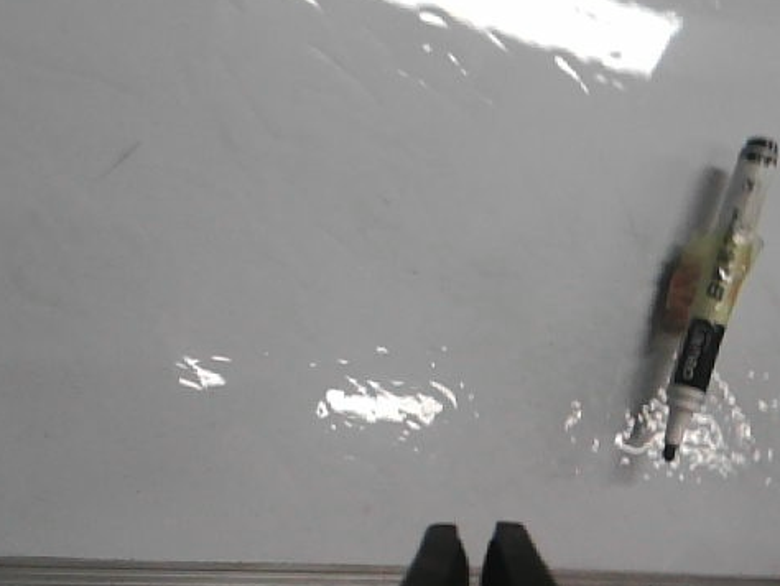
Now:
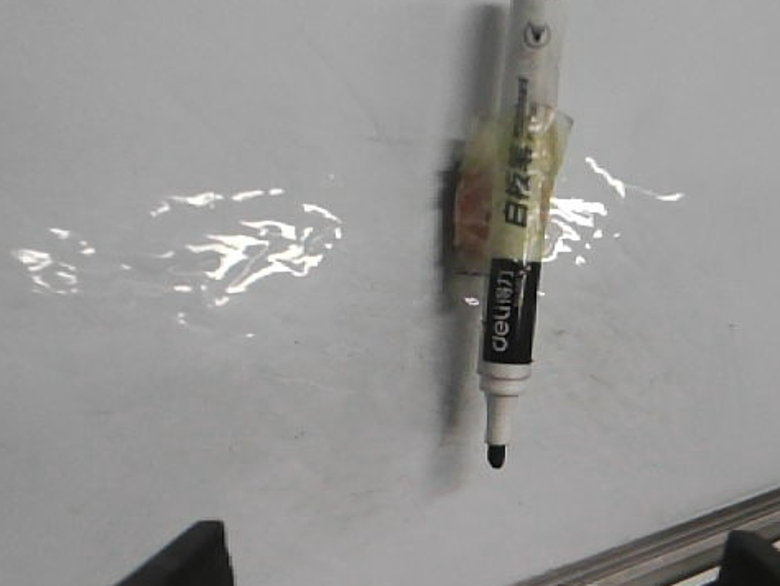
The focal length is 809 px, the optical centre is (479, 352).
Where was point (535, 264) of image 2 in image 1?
[722, 327]
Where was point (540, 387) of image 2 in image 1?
[701, 429]
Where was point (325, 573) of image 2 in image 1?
[530, 510]
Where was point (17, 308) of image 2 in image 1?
[414, 276]
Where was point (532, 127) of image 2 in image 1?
[737, 239]
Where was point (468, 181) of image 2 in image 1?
[683, 269]
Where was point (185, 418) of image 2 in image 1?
[478, 371]
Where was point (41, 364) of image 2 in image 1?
[416, 312]
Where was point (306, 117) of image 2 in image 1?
[592, 208]
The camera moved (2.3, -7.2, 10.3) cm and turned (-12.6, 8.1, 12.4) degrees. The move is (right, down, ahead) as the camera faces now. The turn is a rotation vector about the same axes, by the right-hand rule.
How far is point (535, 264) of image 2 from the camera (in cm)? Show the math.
Same point in image 1: (722, 327)
Lens distortion: small
With the camera's turn undone = (722, 327) rotated by (12.6, -8.1, -12.4) degrees = (578, 109)
Disparity in y = 109 - 264 = -155 px
Pixels from centre = 109 - 352 = -243 px
Depth = (focal length · move down - pixels from centre · move ahead) / disparity = (809 · (-7.2) - (-243) · 10.3) / (-155) = (-5824.8 - (-2502.9)) / (-155) = -3321.9 / (-155) = 21.4 cm
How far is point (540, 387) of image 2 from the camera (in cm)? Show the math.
Same point in image 1: (701, 429)
Lens distortion: small
With the camera's turn undone = (701, 429) rotated by (12.6, -8.1, -12.4) degrees = (576, 215)
Disparity in y = 215 - 387 = -172 px
Pixels from centre = 215 - 352 = -137 px
Depth = (focal length · move down - pixels from centre · move ahead) / disparity = (809 · (-7.2) - (-137) · 10.3) / (-172) = (-5824.8 - (-1411.1)) / (-172) = -4413.7 / (-172) = 25.7 cm
